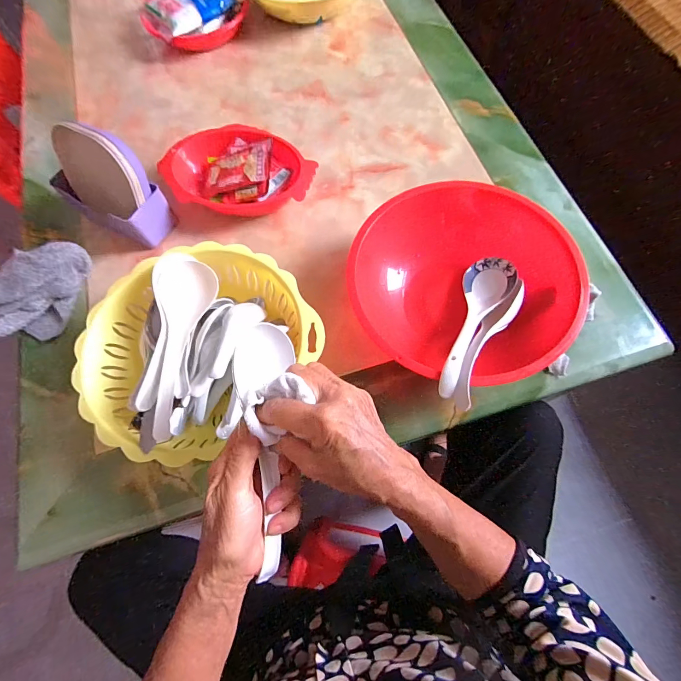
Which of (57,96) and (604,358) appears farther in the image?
(57,96)

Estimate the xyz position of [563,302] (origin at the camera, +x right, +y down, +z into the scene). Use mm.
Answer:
(246, -40, 386)

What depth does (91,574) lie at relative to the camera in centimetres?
46.7

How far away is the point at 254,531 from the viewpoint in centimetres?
25.6

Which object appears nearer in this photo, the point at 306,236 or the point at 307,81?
the point at 306,236

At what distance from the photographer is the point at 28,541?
1.282 feet

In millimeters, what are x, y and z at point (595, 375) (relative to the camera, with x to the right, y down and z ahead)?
(308, 43, 421)

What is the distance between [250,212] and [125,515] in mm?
406

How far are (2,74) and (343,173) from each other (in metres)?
1.080

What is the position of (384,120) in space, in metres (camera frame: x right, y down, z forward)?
(0.073, -0.354, 0.593)

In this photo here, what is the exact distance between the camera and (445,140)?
56.5cm

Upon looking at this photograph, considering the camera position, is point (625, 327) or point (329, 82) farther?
point (329, 82)

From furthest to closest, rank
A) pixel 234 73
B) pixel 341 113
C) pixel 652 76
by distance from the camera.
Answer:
1. pixel 652 76
2. pixel 234 73
3. pixel 341 113

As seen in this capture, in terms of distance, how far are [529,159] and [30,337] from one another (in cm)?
74.4

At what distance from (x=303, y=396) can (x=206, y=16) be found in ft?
2.476

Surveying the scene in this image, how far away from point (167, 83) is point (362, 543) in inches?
34.82

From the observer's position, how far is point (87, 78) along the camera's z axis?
2.248ft

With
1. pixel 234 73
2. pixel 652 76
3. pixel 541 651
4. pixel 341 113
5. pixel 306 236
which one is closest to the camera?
pixel 541 651

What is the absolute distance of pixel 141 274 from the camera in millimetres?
440

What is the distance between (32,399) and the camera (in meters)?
0.453

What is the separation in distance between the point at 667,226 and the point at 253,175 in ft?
2.894

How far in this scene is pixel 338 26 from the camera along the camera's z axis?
0.700 meters

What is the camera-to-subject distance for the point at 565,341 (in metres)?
0.353
